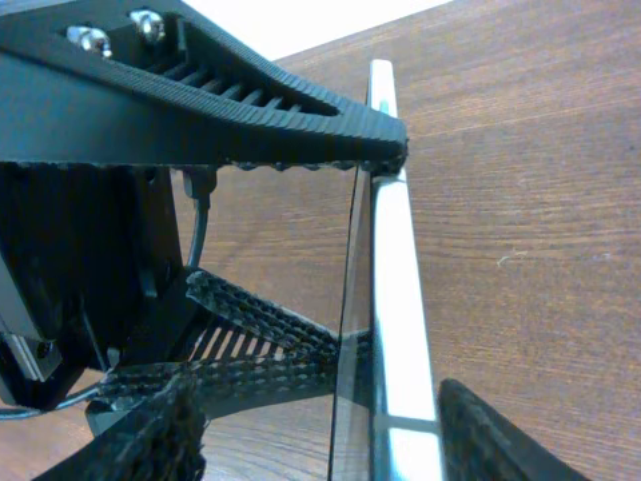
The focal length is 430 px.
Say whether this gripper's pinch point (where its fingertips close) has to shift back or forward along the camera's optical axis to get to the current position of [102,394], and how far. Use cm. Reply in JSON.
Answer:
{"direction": "forward", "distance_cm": 2.7}

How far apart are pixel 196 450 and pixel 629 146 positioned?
0.961 ft

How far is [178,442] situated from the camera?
0.08 m

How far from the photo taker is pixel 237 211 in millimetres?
437

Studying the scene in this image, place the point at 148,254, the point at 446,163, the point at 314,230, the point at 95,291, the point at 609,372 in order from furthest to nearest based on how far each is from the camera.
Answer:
the point at 314,230 > the point at 446,163 > the point at 609,372 > the point at 148,254 > the point at 95,291

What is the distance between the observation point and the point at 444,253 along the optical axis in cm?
30.1

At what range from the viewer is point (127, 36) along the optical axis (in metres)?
0.09

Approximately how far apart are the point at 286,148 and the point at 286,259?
0.981 ft

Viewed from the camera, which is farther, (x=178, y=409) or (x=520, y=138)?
(x=520, y=138)

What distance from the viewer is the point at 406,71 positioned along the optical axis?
387 mm

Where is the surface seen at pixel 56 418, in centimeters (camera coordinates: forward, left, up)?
(46.4, 28.4, -19.2)

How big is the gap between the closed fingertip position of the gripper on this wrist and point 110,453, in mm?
45

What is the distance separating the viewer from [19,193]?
8.7cm

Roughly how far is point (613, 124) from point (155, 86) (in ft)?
0.97

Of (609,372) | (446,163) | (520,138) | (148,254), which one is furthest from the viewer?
(446,163)

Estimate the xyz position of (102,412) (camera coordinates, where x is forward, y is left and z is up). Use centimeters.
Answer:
(11.8, 6.0, -4.7)

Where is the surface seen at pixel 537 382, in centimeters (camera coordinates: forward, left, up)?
(24.0, -12.1, -7.9)

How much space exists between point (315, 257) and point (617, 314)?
210mm

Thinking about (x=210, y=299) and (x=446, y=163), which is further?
(x=446, y=163)

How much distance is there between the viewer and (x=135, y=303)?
14.7 cm

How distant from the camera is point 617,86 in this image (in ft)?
0.92

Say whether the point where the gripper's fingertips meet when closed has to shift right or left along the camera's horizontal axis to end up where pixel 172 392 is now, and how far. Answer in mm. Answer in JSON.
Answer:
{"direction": "left", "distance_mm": 28}

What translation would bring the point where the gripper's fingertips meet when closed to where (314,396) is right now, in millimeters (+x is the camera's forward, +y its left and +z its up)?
(36, 2, -12)

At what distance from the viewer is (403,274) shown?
6.5 centimetres

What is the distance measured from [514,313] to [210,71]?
0.23m

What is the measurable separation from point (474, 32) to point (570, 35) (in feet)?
0.25

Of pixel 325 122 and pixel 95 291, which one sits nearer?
pixel 325 122
